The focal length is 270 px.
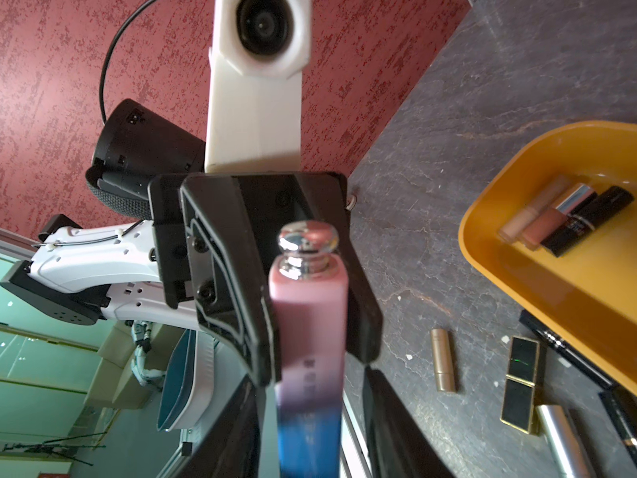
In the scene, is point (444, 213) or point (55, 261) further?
point (444, 213)

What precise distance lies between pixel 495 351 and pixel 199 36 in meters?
0.672

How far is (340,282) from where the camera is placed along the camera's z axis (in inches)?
2.72

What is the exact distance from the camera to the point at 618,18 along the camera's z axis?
341 millimetres

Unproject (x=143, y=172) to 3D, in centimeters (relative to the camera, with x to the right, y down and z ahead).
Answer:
(-11.8, -4.2, 17.6)

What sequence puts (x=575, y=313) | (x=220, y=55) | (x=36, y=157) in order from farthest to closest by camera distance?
(x=36, y=157)
(x=575, y=313)
(x=220, y=55)

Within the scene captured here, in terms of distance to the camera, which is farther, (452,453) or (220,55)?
(452,453)

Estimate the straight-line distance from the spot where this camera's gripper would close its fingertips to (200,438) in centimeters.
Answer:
77.7

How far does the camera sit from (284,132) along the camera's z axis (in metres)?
0.128

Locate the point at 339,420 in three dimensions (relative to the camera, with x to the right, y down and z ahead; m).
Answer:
(0.006, 0.051, 0.082)

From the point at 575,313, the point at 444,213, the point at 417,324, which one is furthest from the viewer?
the point at 444,213

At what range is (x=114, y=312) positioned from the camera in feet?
1.157

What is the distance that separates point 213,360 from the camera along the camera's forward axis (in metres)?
0.796

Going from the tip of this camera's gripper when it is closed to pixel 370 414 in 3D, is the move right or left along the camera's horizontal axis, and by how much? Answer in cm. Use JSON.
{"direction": "right", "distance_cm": 1.9}

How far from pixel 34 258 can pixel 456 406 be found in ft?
1.644

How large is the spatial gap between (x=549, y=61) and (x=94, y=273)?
643 millimetres

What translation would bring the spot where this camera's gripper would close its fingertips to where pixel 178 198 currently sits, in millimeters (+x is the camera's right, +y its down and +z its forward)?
(-65, -67, 31)

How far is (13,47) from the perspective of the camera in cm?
43.3

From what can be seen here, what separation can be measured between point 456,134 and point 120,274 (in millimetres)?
524

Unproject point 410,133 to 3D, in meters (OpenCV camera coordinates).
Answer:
(0.189, -0.203, 0.555)

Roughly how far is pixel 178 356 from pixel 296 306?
92.2cm

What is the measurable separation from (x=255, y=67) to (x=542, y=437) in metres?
0.348

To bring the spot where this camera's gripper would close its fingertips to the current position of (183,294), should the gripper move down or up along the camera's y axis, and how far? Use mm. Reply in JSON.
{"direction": "up", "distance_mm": 21}

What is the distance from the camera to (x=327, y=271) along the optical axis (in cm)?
7.0

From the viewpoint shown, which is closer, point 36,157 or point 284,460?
point 284,460

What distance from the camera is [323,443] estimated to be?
0.269 feet

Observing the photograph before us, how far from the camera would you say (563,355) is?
246 millimetres
